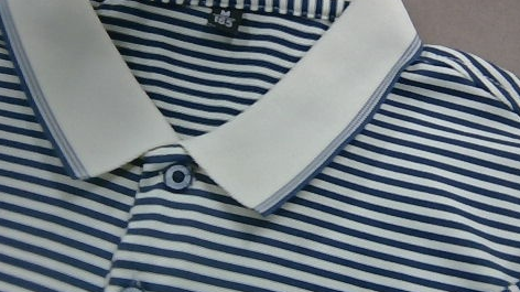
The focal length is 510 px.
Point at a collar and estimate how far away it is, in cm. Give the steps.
Position in the image: (101, 122)
Edge pixels: (13, 59), (381, 97)
Span in pixels = √((381 - 13)² + (97 - 59)²) = 370 px
Real span ≈ 15.7 cm
Distance from the camera = focal length · real span / span in pixels = 510 · 15.7 / 370 = 21.6 cm
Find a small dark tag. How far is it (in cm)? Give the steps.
Position in the image: (224, 18)
Edge pixels: (208, 15), (239, 23)
Span in pixels = √((239 - 208)² + (23 - 15)²) = 32 px
Real span ≈ 1.4 cm
Distance from the camera = focal length · real span / span in pixels = 510 · 1.4 / 32 = 22.3 cm
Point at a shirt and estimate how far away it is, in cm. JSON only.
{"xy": [224, 187], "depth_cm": 20.1}
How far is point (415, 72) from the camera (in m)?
0.226
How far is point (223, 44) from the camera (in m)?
0.232
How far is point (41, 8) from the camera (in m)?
0.227
